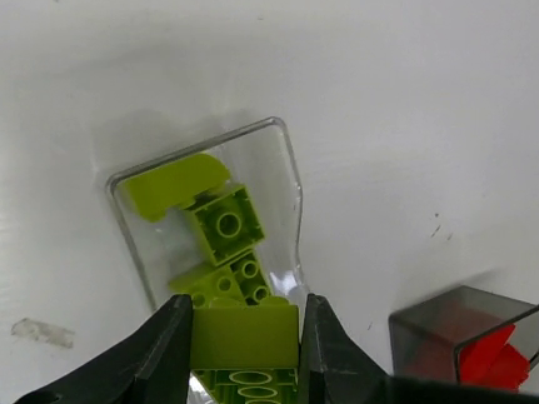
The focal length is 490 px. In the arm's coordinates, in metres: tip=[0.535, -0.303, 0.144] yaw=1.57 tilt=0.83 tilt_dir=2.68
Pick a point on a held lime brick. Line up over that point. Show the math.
Held lime brick: at (246, 333)
Where the gripper would land: (230, 309)
Gap right in the picture ≈ 0.000 m
Gap up in the picture ≈ -0.004 m
Picture right, in the arm's axes = (cos(yaw), sin(yaw)) = (cos(1.57), sin(1.57)) = (0.001, 1.000)
Picture up, in the arm's axes = (-sin(yaw), cos(yaw)) = (-1.000, 0.001)
Move = gap right × picture right + gap up × picture up = 0.000 × (0.001, 1.000) + (-0.004) × (-1.000, 0.001) = (0.004, 0.000) m
Target = tip + move = (0.535, -0.303) + (0.004, 0.000) = (0.539, -0.303) m
Distance to move = √(0.004² + 0.000²) = 0.004 m
Lined up already (within 0.02 m)? 0.004 < 0.02, so yes
